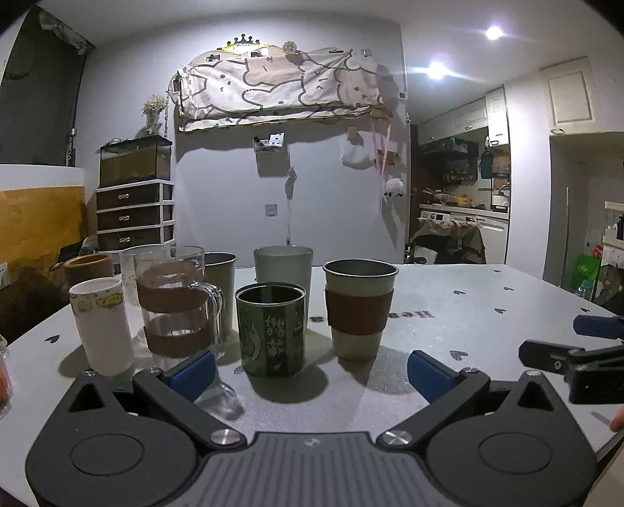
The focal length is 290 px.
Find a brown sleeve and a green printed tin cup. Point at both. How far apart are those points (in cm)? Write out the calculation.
Brown sleeve: at (360, 308), depth ≈ 30.3 cm
Green printed tin cup: at (271, 329), depth ≈ 28.0 cm
Gap across the image ≈ 9.2 cm
Depth gap = 30.3 - 28.0 = 2.3 cm
Straight-line distance = √(gap across the image² + depth gap²) = √(9.2² + 2.3²) = 9.5 cm
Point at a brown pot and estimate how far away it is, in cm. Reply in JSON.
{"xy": [89, 266], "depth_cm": 28.0}
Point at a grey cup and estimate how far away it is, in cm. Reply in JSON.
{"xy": [282, 265], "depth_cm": 35.1}
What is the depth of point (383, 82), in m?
1.161
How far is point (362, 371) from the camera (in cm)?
30.7
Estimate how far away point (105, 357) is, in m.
0.253
